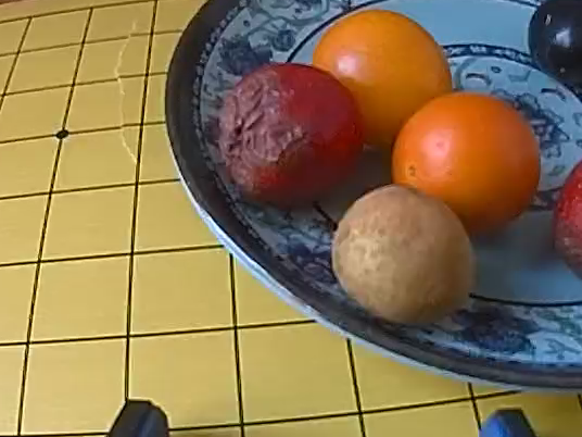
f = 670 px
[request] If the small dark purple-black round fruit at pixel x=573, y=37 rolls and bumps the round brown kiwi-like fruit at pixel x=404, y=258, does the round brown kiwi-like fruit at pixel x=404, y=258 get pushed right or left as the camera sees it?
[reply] left
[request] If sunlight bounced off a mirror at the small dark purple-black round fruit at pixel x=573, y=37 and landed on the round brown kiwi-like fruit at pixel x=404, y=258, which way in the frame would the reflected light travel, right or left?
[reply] left
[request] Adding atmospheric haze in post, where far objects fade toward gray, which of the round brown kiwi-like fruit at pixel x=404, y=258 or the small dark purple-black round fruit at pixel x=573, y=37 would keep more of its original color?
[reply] the round brown kiwi-like fruit
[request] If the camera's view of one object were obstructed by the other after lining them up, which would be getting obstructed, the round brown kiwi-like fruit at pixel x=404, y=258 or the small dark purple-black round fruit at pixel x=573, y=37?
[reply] the small dark purple-black round fruit
